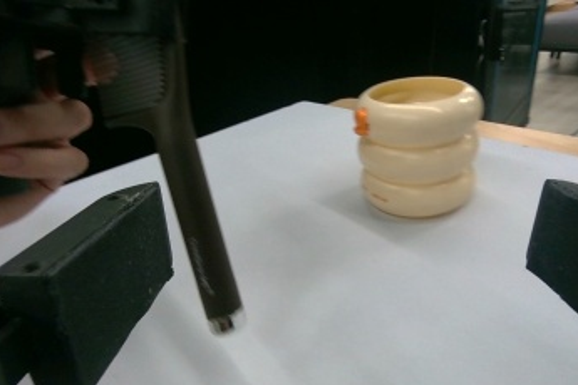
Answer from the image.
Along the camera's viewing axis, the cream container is 28 cm out.
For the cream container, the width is 9 cm.
